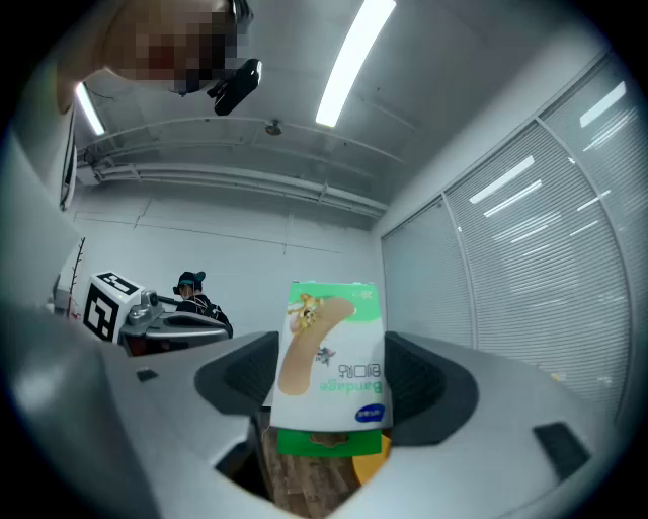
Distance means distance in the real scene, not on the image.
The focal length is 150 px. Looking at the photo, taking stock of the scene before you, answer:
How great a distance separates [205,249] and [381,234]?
234.7 cm

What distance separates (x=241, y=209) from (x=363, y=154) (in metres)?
1.980

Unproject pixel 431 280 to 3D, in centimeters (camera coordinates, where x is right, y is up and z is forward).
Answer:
(95.0, -20.0, 124.7)

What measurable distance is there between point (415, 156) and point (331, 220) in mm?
1406

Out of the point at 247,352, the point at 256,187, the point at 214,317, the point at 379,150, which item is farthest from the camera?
the point at 256,187

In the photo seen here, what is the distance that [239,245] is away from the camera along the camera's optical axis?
5.745 feet

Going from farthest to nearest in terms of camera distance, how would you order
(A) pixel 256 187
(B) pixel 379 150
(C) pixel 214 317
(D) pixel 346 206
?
(D) pixel 346 206, (A) pixel 256 187, (B) pixel 379 150, (C) pixel 214 317

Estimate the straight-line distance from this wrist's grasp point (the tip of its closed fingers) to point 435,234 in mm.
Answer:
1548

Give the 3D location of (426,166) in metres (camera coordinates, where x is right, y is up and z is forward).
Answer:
(1.044, 0.977, 1.320)

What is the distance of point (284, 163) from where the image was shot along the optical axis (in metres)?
2.128

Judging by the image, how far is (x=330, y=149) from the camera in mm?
1900

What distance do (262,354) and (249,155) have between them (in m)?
2.853

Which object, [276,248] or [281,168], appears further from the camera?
[281,168]

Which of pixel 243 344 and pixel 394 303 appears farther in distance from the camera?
pixel 394 303

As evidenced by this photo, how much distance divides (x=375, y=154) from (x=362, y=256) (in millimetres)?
1590

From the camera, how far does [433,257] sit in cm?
125.5

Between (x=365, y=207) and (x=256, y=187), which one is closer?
(x=256, y=187)

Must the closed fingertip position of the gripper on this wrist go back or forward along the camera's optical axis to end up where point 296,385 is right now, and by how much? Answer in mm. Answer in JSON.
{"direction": "back", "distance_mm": 28}

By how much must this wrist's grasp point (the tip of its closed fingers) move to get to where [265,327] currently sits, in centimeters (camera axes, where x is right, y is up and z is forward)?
(-70.0, -73.0, 146.3)

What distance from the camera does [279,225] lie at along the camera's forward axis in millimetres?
1990

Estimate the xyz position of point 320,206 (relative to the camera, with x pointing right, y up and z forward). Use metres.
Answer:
(-0.124, 0.804, 2.280)

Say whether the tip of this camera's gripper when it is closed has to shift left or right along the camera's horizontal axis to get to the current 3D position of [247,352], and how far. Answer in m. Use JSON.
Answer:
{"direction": "left", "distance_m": 0.034}

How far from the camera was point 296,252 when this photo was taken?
6.370 feet

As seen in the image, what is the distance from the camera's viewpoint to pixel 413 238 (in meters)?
1.527

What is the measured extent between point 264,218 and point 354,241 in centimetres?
132.8

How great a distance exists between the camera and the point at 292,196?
1817 mm

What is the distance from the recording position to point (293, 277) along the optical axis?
1.837m
